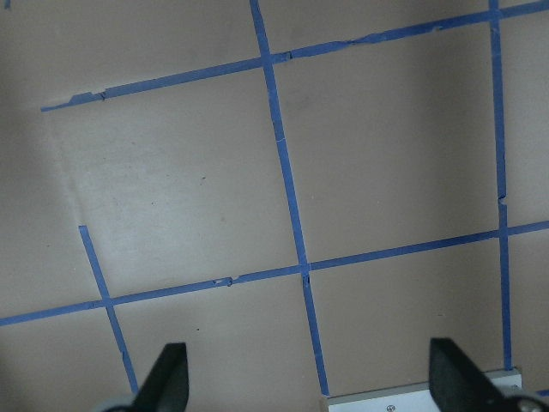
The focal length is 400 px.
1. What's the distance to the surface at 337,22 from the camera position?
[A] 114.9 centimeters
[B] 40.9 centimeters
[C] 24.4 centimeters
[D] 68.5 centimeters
B
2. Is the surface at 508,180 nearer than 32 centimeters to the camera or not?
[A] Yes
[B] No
B
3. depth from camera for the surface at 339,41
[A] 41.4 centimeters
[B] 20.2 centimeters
A
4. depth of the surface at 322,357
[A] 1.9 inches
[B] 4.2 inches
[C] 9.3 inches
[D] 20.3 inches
D
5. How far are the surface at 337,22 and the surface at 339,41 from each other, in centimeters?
1.8 centimeters
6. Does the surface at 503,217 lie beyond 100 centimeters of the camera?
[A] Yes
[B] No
B
